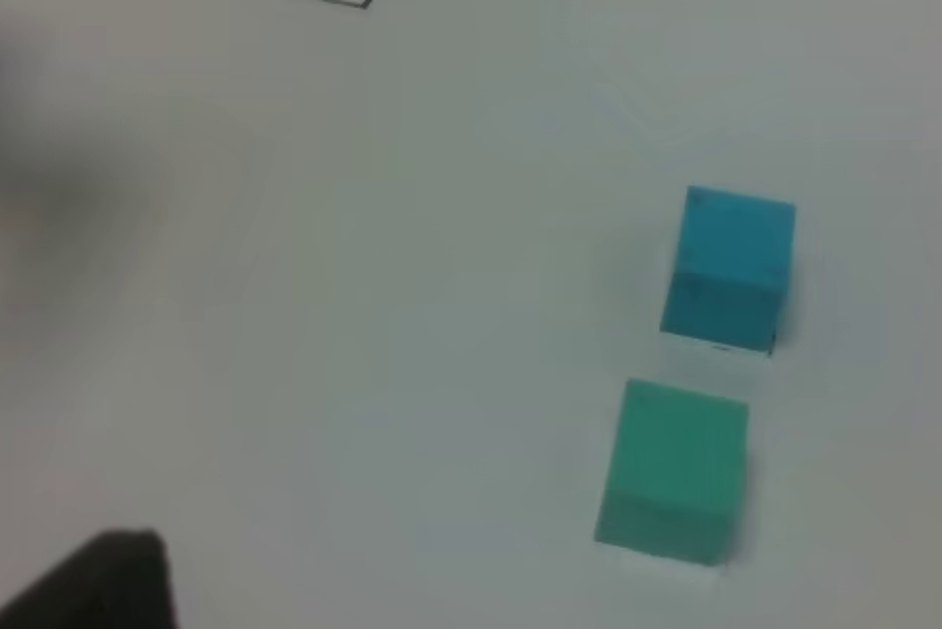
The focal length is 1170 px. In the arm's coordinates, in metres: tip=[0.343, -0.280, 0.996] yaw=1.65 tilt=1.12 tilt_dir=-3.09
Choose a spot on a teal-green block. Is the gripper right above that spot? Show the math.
Teal-green block: at (676, 471)
Going straight down, the gripper lands: below the picture
Gap right in the picture ≈ 0.055 m
Gap up in the picture ≈ 0.129 m
Picture right, in the arm's axes = (cos(yaw), sin(yaw)) = (cos(1.65), sin(1.65)) = (-0.079, 0.997)
Picture up, in the arm's axes = (-sin(yaw), cos(yaw)) = (-0.997, -0.079)
Move = gap right × picture right + gap up × picture up = 0.055 × (-0.079, 0.997) + 0.129 × (-0.997, -0.079) = (-0.133, 0.045) m
Goal = tip + move = (0.343, -0.280) + (-0.133, 0.045) = (0.210, -0.235) m
Distance to move = √((-0.133)² + 0.045²) = 0.140 m
Lined up (within 0.02 m)? 0.140 ≥ 0.02, so no
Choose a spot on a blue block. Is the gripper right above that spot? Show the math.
Blue block: at (734, 268)
Going straight down, the gripper lands: below the picture
Gap right in the picture ≈ 0.081 m
Gap up in the picture ≈ 0.205 m
Picture right, in the arm's axes = (cos(yaw), sin(yaw)) = (cos(1.65), sin(1.65)) = (-0.079, 0.997)
Picture up, in the arm's axes = (-sin(yaw), cos(yaw)) = (-0.997, -0.079)
Move = gap right × picture right + gap up × picture up = 0.081 × (-0.079, 0.997) + 0.205 × (-0.997, -0.079) = (-0.211, 0.065) m
Goal = tip + move = (0.343, -0.280) + (-0.211, 0.065) = (0.132, -0.215) m
Distance to move = √((-0.211)² + 0.065²) = 0.221 m
Lined up (within 0.02 m)? 0.221 ≥ 0.02, so no
